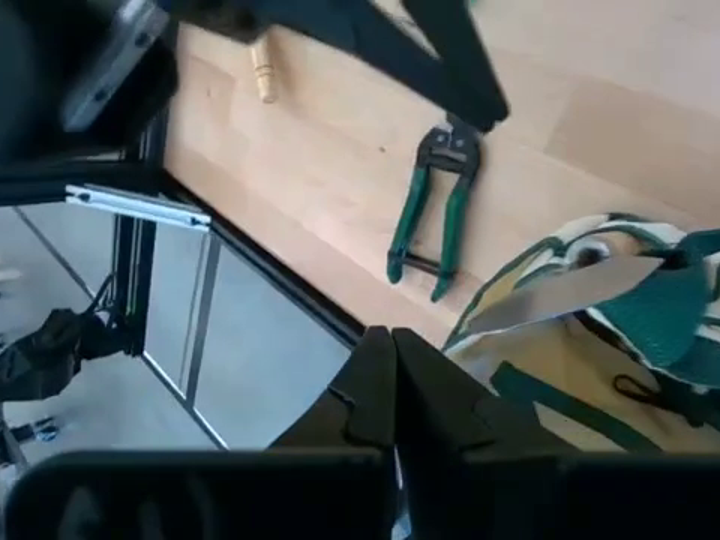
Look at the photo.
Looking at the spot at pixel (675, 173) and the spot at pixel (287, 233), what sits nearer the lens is the spot at pixel (675, 173).
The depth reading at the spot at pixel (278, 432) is 1948 millimeters.
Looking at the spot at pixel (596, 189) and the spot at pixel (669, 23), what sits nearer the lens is the spot at pixel (669, 23).
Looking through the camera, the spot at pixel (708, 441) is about 264 millimeters away.
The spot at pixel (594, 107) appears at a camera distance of 272 millimeters.
